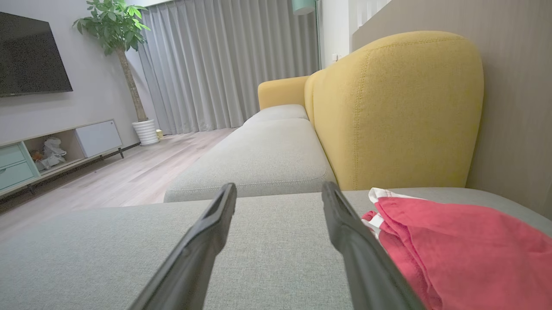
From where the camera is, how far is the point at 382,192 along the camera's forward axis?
236mm

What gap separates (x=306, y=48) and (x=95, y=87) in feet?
9.973

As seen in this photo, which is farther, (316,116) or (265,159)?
(316,116)

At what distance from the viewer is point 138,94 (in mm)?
3216

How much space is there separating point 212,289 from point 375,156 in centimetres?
45.2

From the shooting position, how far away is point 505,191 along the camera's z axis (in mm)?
439

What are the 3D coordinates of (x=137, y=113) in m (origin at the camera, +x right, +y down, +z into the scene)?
(-2.149, -0.919, 3.250)

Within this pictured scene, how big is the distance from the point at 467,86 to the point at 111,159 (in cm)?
341.5

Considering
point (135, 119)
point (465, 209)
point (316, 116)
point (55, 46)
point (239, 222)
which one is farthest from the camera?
point (135, 119)

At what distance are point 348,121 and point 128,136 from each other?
357.3 cm

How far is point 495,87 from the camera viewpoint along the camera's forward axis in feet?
1.453

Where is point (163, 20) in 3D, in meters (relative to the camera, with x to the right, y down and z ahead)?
(-1.822, -2.455, 3.339)

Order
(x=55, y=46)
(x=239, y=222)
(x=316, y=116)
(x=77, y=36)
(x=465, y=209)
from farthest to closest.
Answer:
(x=77, y=36), (x=55, y=46), (x=316, y=116), (x=239, y=222), (x=465, y=209)

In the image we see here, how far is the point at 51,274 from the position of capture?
0.298 m

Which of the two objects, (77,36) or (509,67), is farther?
(77,36)

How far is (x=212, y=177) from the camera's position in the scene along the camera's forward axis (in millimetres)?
678

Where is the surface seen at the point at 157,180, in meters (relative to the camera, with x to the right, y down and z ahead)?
(-0.993, 0.067, 1.757)

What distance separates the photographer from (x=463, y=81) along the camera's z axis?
1.427 ft

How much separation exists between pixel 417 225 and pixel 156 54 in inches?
175.70

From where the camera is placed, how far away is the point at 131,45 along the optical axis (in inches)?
111.92

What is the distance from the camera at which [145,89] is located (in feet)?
11.716

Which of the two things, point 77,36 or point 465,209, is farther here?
point 77,36
